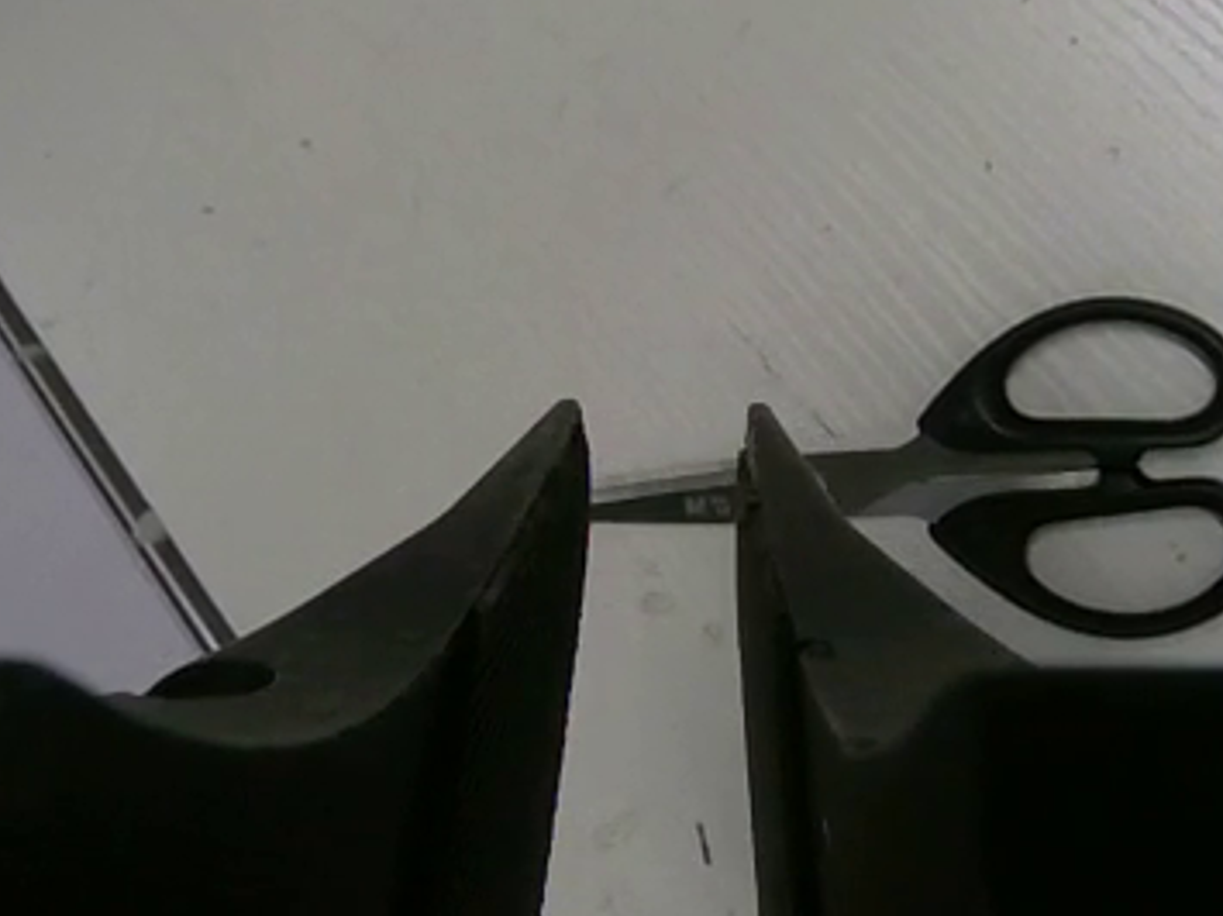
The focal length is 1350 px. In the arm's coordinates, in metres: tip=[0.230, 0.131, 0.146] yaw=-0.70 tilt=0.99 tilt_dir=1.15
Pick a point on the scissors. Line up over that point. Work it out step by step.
Scissors: at (987, 473)
Going straight down, the gripper lands at: (933, 402)
Gap right in the image ≈ 0.011 m
Gap up in the image ≈ -0.013 m
Image right, in the arm's axes = (cos(yaw), sin(yaw)) = (cos(-0.70), sin(-0.70)) = (0.765, -0.644)
Image up, in the arm's axes = (-sin(yaw), cos(yaw)) = (0.644, 0.765)
Move = gap right · image right + gap up · image up = 0.011 · (0.765, -0.644) + (-0.013) · (0.644, 0.765) = (0.000, -0.017) m
Target = tip + move = (0.230, 0.131) + (0.000, -0.017) = (0.230, 0.114) m
Length of the move = √(0.000² + (-0.017)²) = 0.017 m
Already lined up (within 0.02 m)? 0.017 < 0.02, so yes
